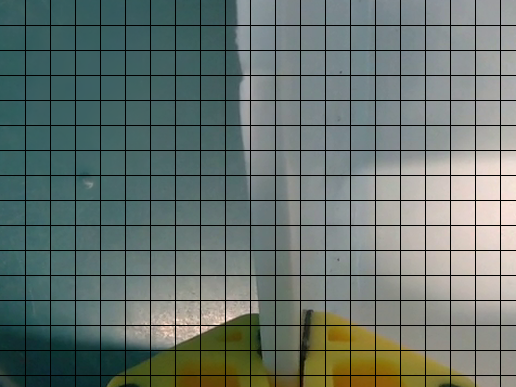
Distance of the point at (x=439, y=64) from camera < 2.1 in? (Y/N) N
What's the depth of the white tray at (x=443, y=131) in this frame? From the lens, the white tray at (x=443, y=131) is about 4.5 in away.
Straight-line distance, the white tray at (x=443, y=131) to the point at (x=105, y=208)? The direct distance between the white tray at (x=443, y=131) and the point at (x=105, y=208) works out to 4.5 in.
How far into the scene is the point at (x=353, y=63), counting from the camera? The camera sees the point at (x=353, y=63) at a depth of 4.5 in.
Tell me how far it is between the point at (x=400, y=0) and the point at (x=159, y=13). The direct distance between the point at (x=400, y=0) and the point at (x=159, y=13) works out to 2.7 in.
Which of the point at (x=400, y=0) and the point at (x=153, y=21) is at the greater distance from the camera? Of the point at (x=400, y=0) and the point at (x=153, y=21), the more distant from the viewpoint is the point at (x=153, y=21).
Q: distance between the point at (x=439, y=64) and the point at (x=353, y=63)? Straight-line distance, the point at (x=439, y=64) to the point at (x=353, y=63): 0.9 in.
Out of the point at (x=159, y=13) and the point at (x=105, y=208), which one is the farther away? Between the point at (x=105, y=208) and the point at (x=159, y=13), the one that lies farther from the camera is the point at (x=105, y=208).
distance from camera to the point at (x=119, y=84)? The scene depth at the point at (x=119, y=84) is 5.4 in.
